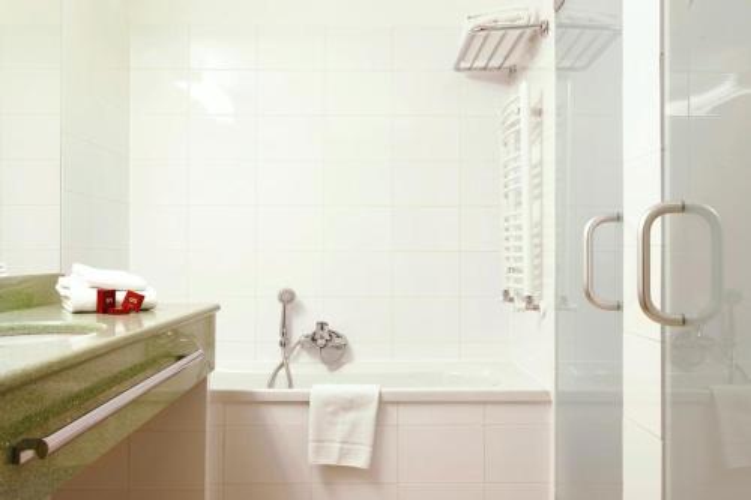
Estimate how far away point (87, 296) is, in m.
1.678
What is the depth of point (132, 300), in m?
1.731
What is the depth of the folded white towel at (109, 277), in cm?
172.9
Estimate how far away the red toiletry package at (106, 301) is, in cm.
168.1
